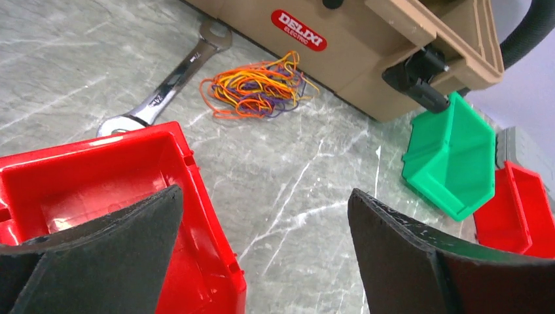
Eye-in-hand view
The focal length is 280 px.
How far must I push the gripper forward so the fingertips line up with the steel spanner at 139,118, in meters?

0.130 m.

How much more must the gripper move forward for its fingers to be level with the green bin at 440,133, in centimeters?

22.5 cm.

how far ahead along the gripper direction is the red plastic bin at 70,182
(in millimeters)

44 mm.

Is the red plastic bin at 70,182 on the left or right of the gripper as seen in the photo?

Left.

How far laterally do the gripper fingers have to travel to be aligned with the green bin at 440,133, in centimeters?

25.6 cm to the right.

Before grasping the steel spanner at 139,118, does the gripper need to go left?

Yes.

